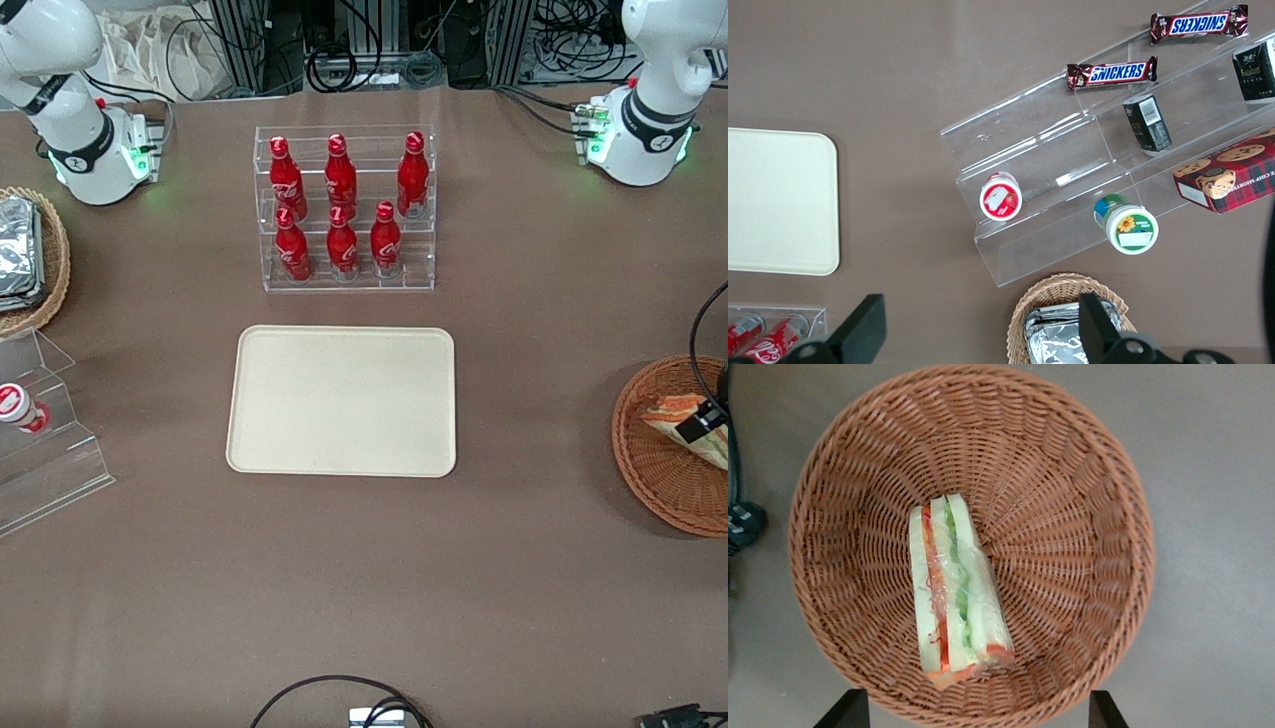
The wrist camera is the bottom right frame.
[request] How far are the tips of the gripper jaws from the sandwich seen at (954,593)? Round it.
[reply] 10 centimeters
